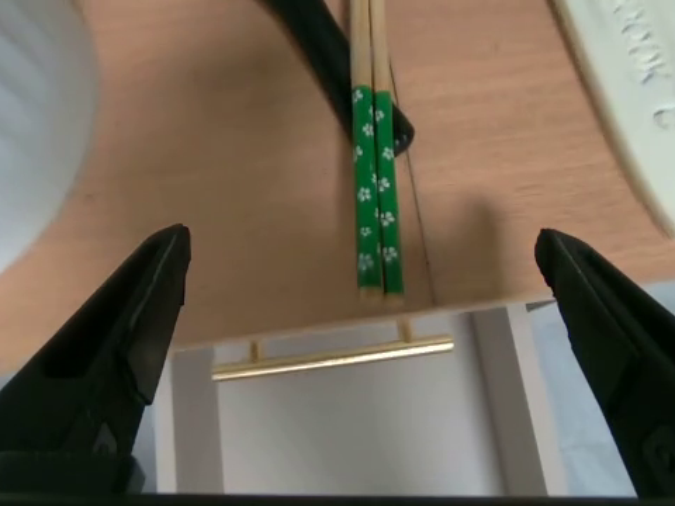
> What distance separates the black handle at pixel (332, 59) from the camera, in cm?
Its depth is about 18.5cm.
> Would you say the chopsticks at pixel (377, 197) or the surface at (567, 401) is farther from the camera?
The surface at (567, 401) is farther.
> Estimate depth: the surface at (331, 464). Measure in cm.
53.3cm from the camera.
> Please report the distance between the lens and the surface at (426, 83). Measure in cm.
Estimated at 19.4cm.
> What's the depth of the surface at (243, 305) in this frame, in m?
I'd say 0.171m.
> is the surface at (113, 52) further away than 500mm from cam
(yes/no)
No
